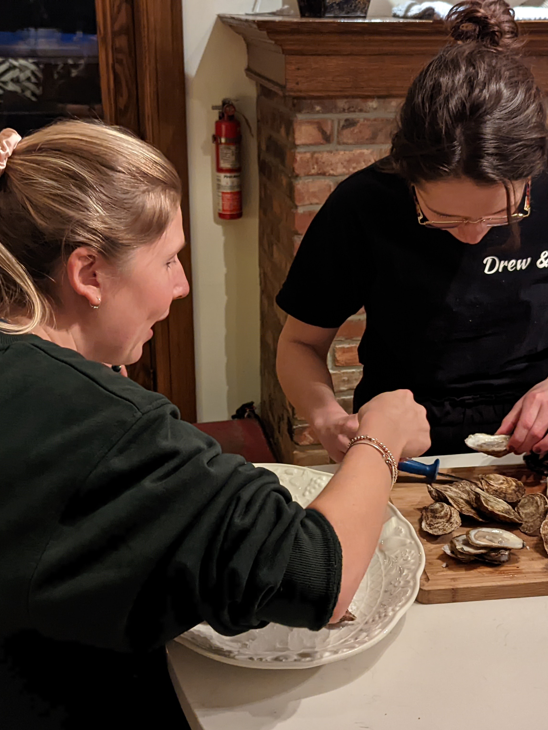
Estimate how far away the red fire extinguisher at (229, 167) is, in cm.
262.9
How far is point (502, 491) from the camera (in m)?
1.224
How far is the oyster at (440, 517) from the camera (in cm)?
115.7
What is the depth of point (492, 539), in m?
1.086
